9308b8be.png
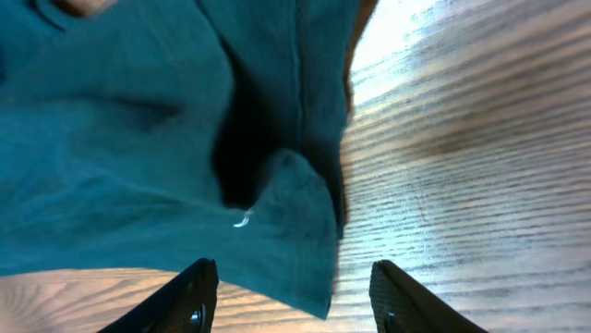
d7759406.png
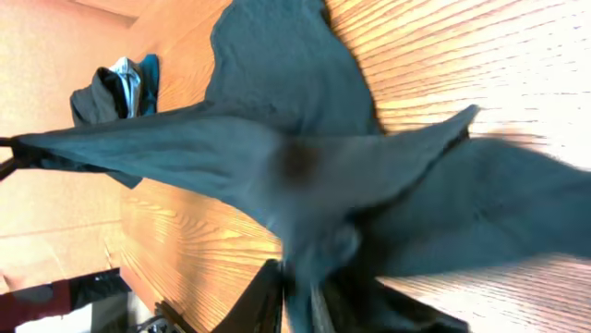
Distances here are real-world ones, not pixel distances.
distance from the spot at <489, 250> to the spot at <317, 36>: 0.261 m.
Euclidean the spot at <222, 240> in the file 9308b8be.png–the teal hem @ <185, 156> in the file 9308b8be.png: 0.056 m.
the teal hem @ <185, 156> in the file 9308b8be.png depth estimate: 0.156 m.
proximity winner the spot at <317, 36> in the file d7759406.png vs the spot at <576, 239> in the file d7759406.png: The spot at <576, 239> in the file d7759406.png.
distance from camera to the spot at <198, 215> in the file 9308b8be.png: 0.175 m.
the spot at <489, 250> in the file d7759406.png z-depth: 0.206 m.
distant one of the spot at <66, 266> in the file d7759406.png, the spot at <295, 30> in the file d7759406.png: The spot at <66, 266> in the file d7759406.png.
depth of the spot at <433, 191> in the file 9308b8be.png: 0.123 m.
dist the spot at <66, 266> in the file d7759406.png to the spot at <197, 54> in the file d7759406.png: 0.788 m.
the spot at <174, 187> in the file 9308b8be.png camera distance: 0.165 m.
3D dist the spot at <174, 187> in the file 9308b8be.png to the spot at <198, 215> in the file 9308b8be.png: 0.022 m.
